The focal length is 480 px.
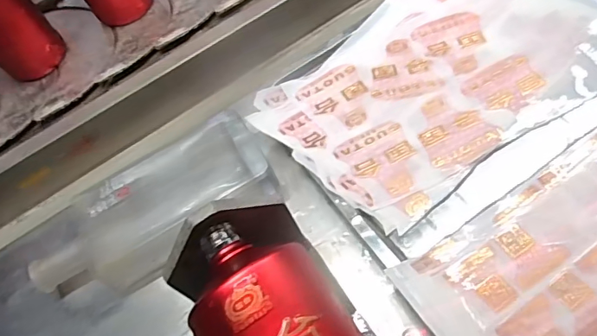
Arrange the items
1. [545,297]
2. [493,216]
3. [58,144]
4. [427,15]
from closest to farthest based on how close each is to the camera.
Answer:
[545,297] < [493,216] < [427,15] < [58,144]

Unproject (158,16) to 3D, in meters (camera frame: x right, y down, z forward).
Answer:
(-0.174, -0.189, 0.594)

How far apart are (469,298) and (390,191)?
0.110m

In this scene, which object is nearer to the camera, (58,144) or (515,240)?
(515,240)

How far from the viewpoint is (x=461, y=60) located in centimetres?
48.6

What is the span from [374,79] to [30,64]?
1.358 ft

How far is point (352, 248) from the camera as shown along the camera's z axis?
1.372ft

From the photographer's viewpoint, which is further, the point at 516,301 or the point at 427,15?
the point at 427,15

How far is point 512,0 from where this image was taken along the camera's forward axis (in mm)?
495

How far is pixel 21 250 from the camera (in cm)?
50.5

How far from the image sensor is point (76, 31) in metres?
0.624

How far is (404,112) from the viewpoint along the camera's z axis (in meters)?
0.470

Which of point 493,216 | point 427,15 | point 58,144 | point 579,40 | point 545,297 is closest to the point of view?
point 545,297

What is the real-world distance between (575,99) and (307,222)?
268 millimetres

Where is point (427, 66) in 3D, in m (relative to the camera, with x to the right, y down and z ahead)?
(0.132, -0.104, 0.491)

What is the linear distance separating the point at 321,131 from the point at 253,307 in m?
0.241

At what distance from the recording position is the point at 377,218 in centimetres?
41.5

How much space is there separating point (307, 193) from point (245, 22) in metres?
0.235

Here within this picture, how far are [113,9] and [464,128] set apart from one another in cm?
43.3

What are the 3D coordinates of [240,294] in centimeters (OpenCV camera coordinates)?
(-3.1, 6.9, 26.6)

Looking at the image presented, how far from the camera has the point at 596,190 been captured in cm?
39.6

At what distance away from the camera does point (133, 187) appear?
0.456 m

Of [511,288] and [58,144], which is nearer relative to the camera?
[511,288]
